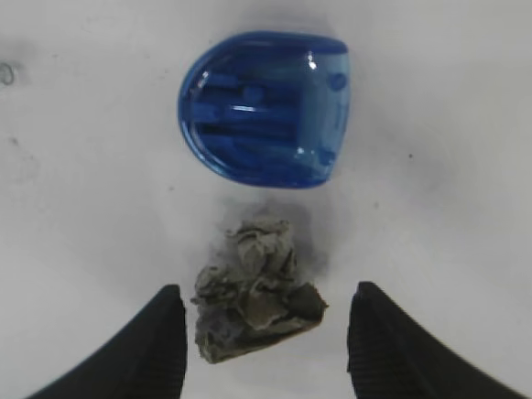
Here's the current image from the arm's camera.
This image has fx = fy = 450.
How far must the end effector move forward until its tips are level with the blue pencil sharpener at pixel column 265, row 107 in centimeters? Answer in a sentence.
Only counting the approach direction, the blue pencil sharpener at pixel column 265, row 107 is forward of the fingertip plane by 0.7 cm.
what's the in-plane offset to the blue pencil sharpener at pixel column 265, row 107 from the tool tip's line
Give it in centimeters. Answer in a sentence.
The in-plane displacement between the gripper axis and the blue pencil sharpener at pixel column 265, row 107 amounts to 0.0 cm right and 5.0 cm up.
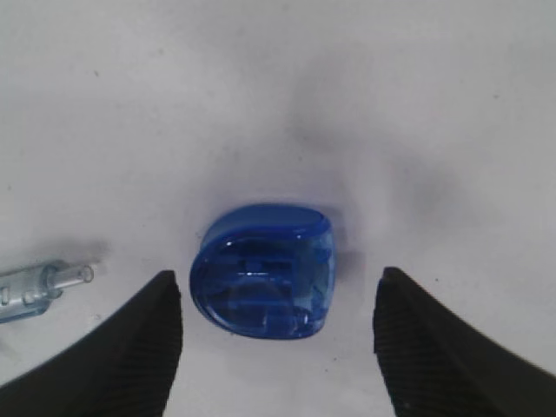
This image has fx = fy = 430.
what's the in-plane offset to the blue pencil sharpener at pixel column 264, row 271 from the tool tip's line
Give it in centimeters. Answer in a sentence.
The in-plane displacement between the gripper axis and the blue pencil sharpener at pixel column 264, row 271 amounts to 0.3 cm left and 0.5 cm up.
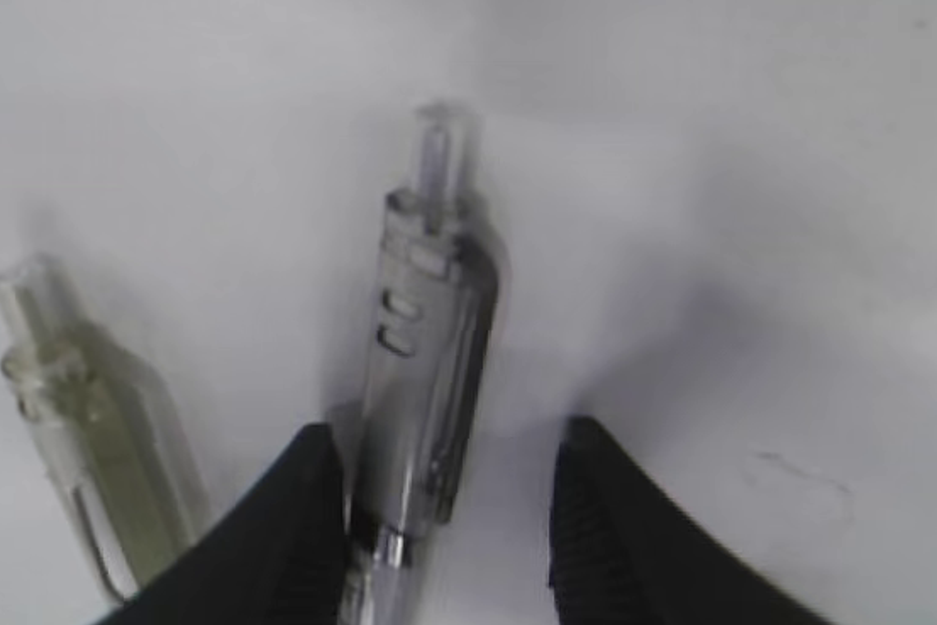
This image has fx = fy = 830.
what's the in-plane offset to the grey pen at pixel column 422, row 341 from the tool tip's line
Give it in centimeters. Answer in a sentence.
The in-plane displacement between the gripper axis and the grey pen at pixel column 422, row 341 amounts to 0.3 cm left and 2.3 cm up.
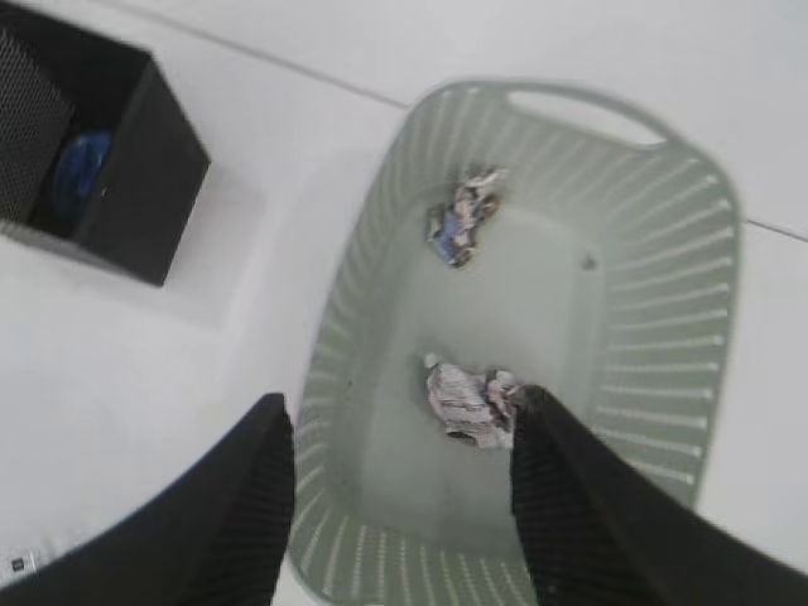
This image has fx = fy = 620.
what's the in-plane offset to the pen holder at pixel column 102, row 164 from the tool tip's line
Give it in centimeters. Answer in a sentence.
The in-plane displacement between the gripper axis and the pen holder at pixel column 102, row 164 amounts to 9.9 cm left and 2.0 cm up.
